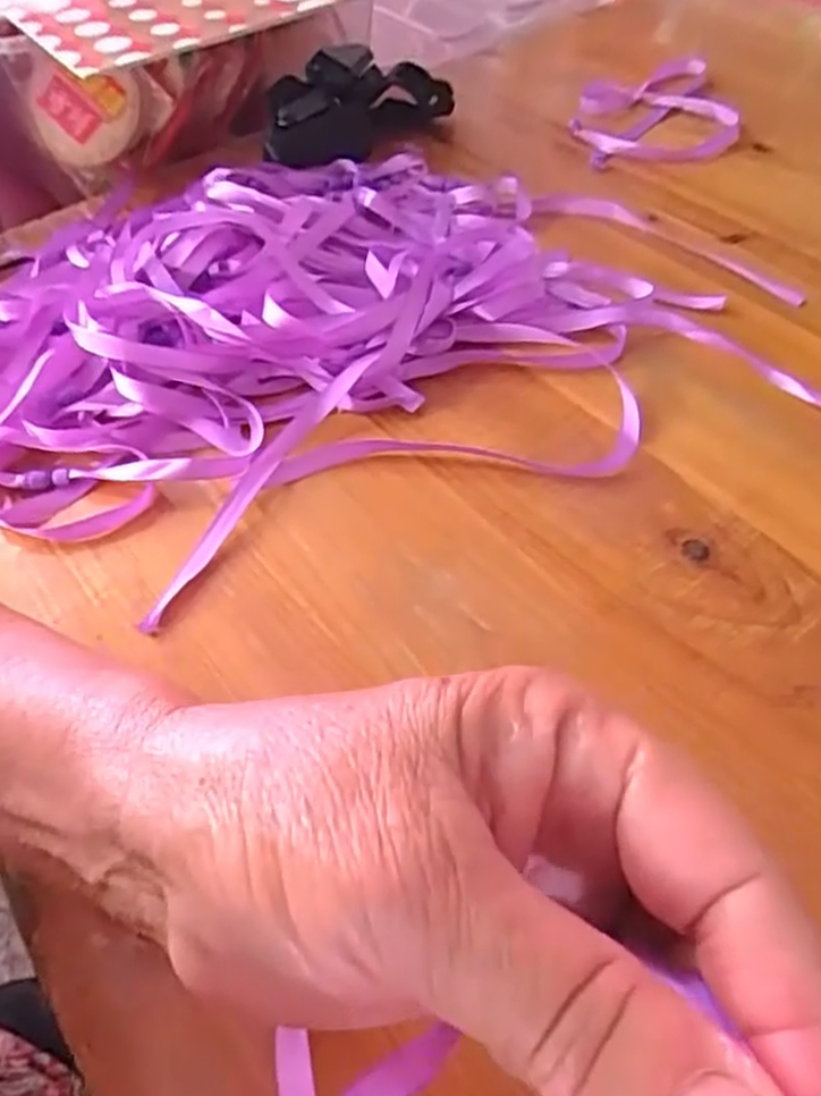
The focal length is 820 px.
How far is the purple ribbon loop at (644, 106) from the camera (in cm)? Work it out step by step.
Edge pixels: (580, 140), (727, 102)
Physical span ≈ 10.6 cm
Span in the image = √((727 − 580)² + (140 − 102)²) = 152 px
Depth = focal length × physical span ÷ span in the image = 820 × 10.6 ÷ 152 = 57.2 cm
